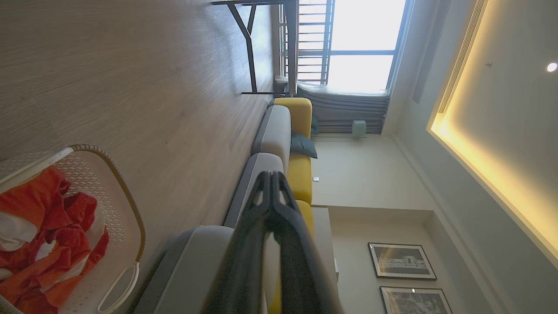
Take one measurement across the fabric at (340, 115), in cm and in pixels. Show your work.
Real size: about 70.8 cm
Edge pixels: (339, 132), (343, 94)
Apparent size = sqrt((343 - 339)^2 + (132 - 94)^2) = 38 px
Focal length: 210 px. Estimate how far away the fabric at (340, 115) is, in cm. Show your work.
Depth = focal length * real size / apparent size = 210 * 70.8 / 38 = 391.3 cm
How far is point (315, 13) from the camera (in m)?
3.20
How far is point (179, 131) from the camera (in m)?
0.89
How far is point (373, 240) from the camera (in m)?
2.50
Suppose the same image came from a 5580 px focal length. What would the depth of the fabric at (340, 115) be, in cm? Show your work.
Depth = focal length * real size / apparent size = 5580 * 70.8 / 38 = 10396.4 cm
